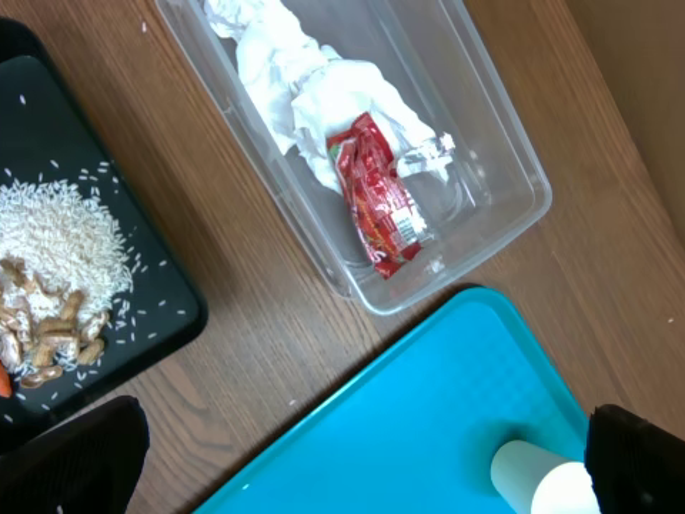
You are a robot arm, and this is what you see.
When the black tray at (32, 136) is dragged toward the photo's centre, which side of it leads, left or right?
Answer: Right.
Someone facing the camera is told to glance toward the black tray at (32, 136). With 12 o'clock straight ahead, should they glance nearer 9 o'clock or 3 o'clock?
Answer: 3 o'clock.
